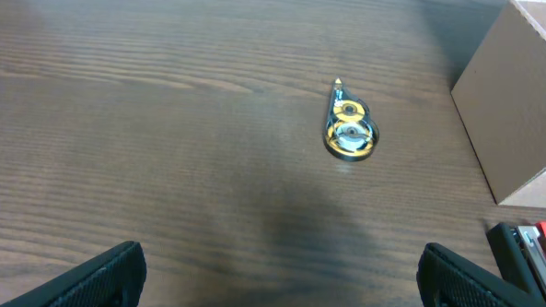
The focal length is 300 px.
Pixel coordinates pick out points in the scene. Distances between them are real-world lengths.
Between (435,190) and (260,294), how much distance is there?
0.16 metres

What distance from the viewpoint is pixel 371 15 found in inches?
15.78

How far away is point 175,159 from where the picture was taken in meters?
0.25

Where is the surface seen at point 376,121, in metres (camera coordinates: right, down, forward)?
(0.098, -0.031, 0.283)

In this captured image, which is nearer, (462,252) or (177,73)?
(462,252)

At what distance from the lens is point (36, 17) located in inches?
15.05

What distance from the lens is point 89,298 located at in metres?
0.07

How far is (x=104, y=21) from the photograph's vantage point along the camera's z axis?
378 mm

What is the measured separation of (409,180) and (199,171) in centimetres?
17.3

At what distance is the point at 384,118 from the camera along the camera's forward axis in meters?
0.28

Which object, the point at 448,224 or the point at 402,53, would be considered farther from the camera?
the point at 402,53

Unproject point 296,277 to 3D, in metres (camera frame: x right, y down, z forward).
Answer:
(0.016, 0.082, 0.197)

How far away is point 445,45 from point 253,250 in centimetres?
33.8

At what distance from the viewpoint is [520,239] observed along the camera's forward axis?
7.70 inches

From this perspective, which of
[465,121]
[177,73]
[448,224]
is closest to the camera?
[448,224]

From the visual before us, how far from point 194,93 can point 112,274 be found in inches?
9.56

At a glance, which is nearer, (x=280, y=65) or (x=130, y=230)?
(x=130, y=230)

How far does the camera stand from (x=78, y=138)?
26.5cm

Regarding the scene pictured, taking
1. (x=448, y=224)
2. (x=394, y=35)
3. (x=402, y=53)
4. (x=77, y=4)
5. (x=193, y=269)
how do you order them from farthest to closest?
(x=77, y=4) → (x=394, y=35) → (x=402, y=53) → (x=448, y=224) → (x=193, y=269)

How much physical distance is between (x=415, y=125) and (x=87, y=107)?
314 millimetres

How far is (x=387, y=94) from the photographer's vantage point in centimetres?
30.5

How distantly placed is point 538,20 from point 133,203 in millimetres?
346

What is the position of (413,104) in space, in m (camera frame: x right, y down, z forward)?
(0.142, -0.049, 0.297)
